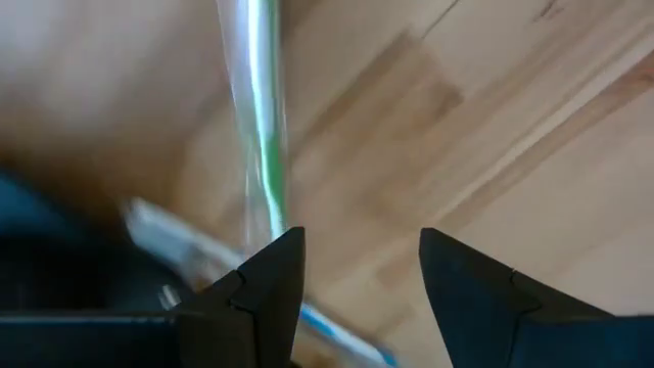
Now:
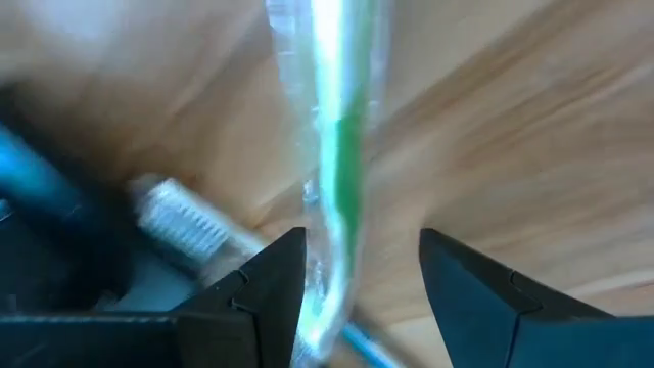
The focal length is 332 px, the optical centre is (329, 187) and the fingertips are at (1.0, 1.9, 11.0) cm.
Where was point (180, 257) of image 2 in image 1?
[161, 260]
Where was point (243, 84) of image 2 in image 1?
[203, 124]
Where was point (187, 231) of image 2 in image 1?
[164, 239]
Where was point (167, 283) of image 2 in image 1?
[148, 282]
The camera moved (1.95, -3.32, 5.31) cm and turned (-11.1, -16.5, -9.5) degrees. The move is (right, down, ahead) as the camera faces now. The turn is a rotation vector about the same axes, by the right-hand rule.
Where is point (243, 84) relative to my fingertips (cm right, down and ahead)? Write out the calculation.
In image 1: (203, 124)
Lens distortion: small
Corrected for the turn = (203, 124) rotated by (11.1, 16.5, 9.5) degrees = (317, 47)
Shift in x = 317 − 243 = 74 px
Pixels from centre = 317 − 329 = -12 px
Depth = (focal length × move right − pixels from centre × move ahead) / shift = (332 × 1.95 − (-12) × 5.31) / 74 = (647.4 − (-63.72)) / 74 = 711.12 / 74 = 9.6 cm
Right of the camera = (x − centre x) × depth / focal length = (243 − 329) × 9.6 / 332 = -2.5 cm
Down from the camera = (y − centre y) × depth / focal length = (84 − 187) × 9.6 / 332 = -3.0 cm
From the fingertips = (right, down, depth) − fingertips = (-2.5, -3.0, 9.6) − (1.0, 1.9, 11.0) = (-3.5, -4.9, -1.4) cm
Between the fingers? no
